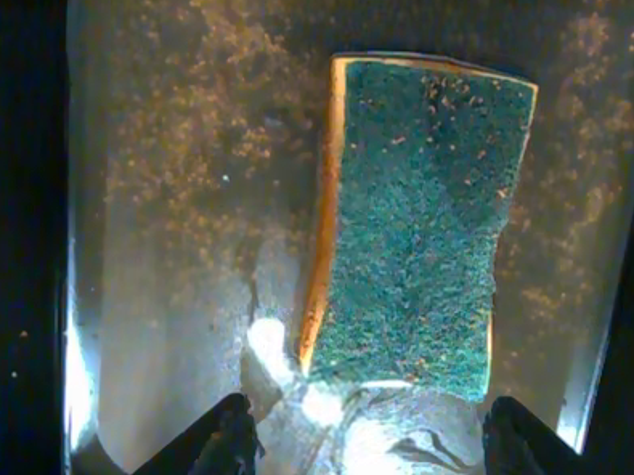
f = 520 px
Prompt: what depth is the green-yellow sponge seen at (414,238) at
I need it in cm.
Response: 13.4 cm

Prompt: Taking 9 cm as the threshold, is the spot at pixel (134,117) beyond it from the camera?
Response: yes

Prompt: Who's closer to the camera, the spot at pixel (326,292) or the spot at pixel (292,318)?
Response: the spot at pixel (326,292)

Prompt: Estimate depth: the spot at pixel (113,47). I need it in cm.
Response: 15.8 cm

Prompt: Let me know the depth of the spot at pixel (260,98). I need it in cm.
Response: 15.7 cm

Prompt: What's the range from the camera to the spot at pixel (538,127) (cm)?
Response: 15.1 cm

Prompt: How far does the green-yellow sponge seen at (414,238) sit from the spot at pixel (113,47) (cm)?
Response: 10.4 cm

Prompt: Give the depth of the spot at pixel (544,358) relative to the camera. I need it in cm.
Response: 16.5 cm

